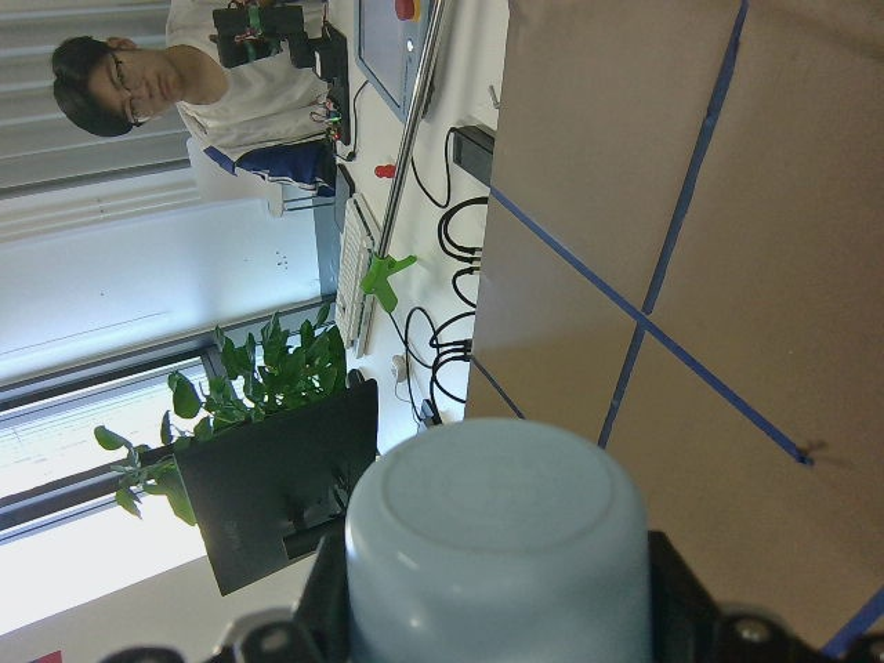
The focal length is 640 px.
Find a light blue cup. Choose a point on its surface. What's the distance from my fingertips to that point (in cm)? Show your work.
Where the fingertips would meet: at (492, 562), depth ≈ 16.0 cm
Light blue cup: at (499, 531), depth ≈ 10.9 cm
Forward = object depth - fingertip depth = 10.9 - 16.0 = -5.1 cm
Right of the fingertips ≈ -0.3 cm
Down from the fingertips ≈ -2.4 cm
Distance = √(forward² + right² + down²) = √((-5.1)² + (-0.3)² + (-2.4)²) = 5.6 cm
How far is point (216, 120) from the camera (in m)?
1.467
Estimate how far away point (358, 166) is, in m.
1.213
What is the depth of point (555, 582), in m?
0.102
